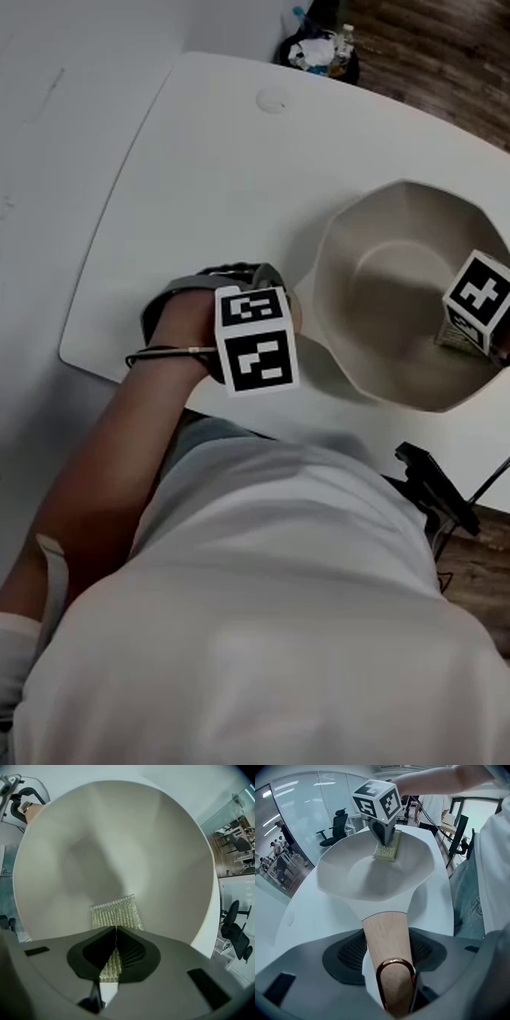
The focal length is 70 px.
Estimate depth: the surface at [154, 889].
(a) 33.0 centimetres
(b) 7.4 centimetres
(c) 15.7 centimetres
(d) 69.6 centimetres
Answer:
(c)
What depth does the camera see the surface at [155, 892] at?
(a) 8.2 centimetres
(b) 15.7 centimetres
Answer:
(b)
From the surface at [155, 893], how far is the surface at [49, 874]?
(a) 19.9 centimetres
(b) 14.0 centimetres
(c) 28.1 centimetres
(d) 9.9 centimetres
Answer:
(c)
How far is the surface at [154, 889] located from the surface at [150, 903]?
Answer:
3.1 centimetres
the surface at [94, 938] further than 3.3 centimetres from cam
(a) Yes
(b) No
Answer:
(a)
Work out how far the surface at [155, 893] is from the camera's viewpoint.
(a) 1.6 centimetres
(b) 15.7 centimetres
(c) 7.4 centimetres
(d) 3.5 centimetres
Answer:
(b)
